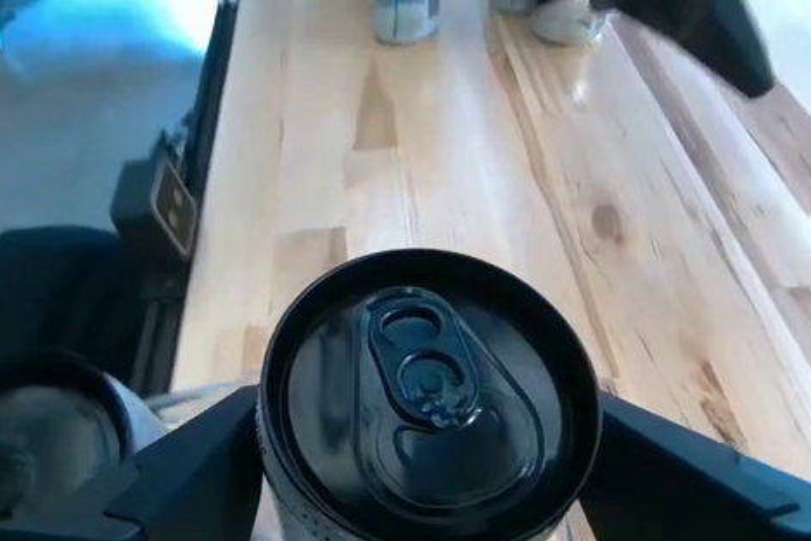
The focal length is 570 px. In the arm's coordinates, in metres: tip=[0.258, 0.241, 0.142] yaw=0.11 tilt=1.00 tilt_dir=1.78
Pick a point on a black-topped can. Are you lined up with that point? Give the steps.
Black-topped can: at (429, 407)
Going straight down, the gripper lands at: (424, 410)
Gap right in the picture ≈ 0.002 m
Gap up in the picture ≈ -0.010 m
Picture right, in the arm's axes = (cos(yaw), sin(yaw)) = (cos(0.11), sin(0.11)) = (0.994, 0.110)
Picture up, in the arm's axes = (-sin(yaw), cos(yaw)) = (-0.110, 0.994)
Move = gap right · picture right + gap up · picture up = 0.002 · (0.994, 0.110) + (-0.010) · (-0.110, 0.994) = (0.003, -0.010) m
Target = tip + move = (0.258, 0.241) + (0.003, -0.010) = (0.261, 0.231) m
Distance to move = √(0.003² + (-0.010)²) = 0.010 m
Lined up (within 0.02 m)? 0.010 < 0.02, so yes
